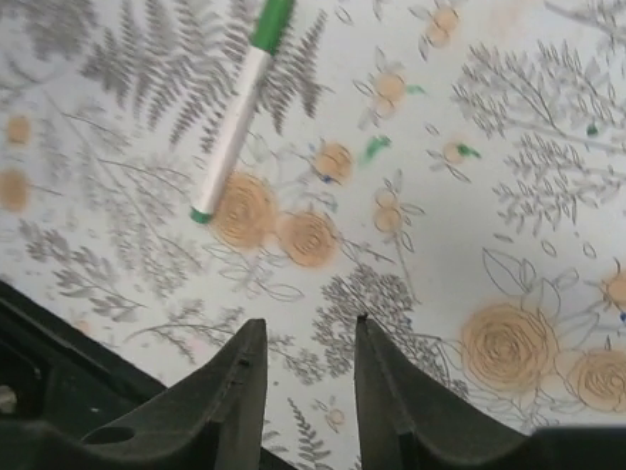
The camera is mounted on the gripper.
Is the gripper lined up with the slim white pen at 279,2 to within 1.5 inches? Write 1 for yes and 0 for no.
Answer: 1
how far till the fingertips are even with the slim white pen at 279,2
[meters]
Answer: 0.185 meters
